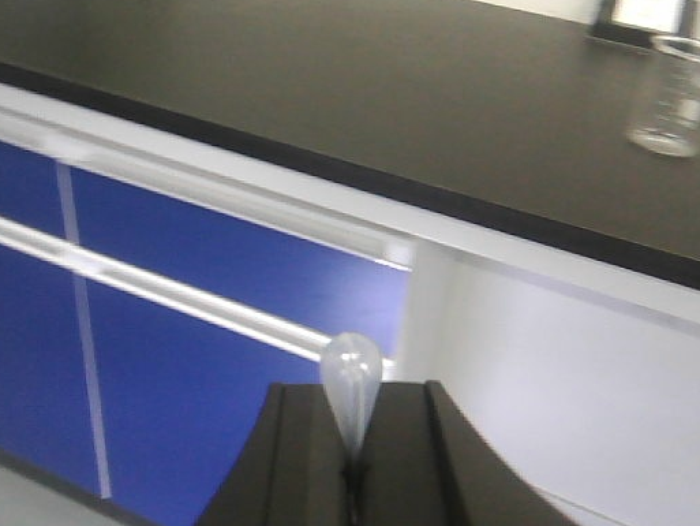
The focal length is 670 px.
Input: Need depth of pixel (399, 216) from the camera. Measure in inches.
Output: 23 in
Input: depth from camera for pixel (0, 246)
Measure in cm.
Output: 85 cm
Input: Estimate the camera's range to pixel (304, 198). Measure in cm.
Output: 63 cm
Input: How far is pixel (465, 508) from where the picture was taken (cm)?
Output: 8 cm
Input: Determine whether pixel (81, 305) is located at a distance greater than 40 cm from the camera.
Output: yes
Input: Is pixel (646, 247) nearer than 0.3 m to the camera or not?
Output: no
